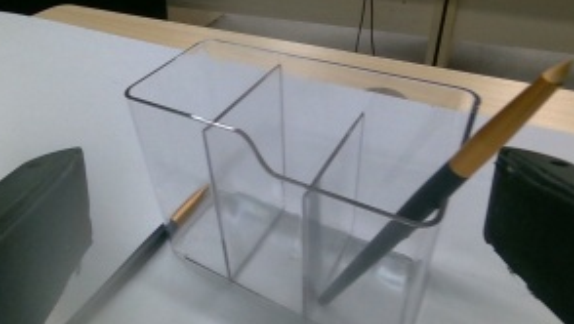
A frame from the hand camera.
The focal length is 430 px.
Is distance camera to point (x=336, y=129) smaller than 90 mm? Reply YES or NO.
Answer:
NO
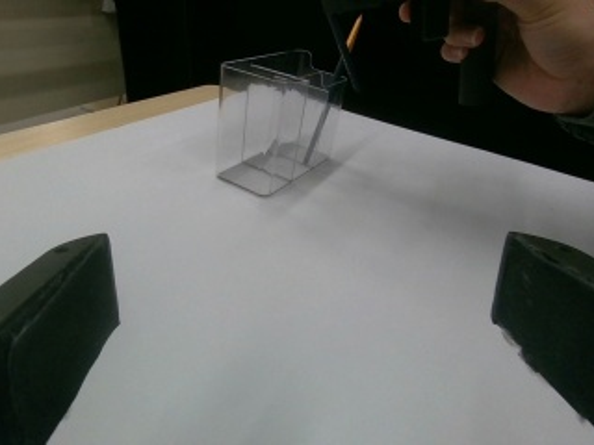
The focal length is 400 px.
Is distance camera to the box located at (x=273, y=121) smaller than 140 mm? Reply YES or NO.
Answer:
NO
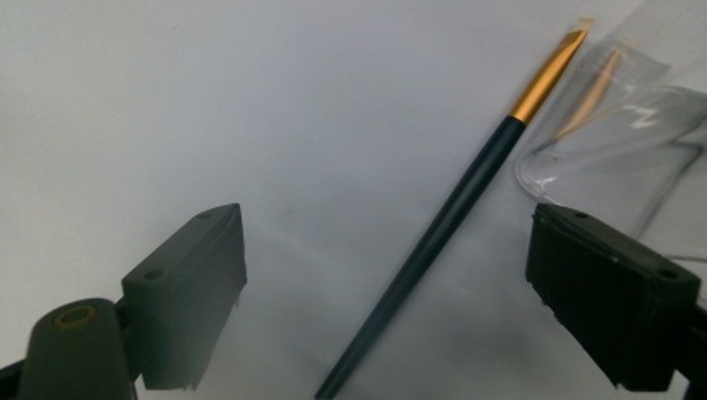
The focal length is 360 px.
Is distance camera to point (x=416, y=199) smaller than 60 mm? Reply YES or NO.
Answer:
NO
